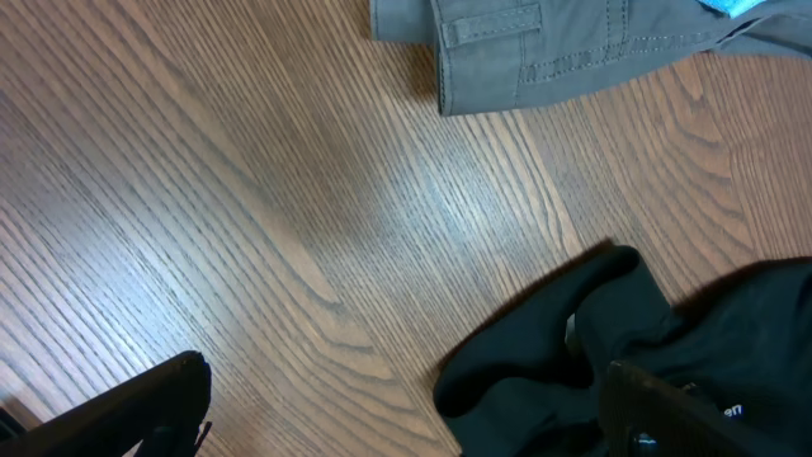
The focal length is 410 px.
(1) If the grey garment at pixel (530,52) were pushed directly toward the centre of the photo, which way would it move in the image, right or left?
A) left
B) right
Solution: A
(2) Panning which way, right or left, would bring the grey garment at pixel (530,52) through the centre of the view before it exits?
A) left
B) right
Solution: B
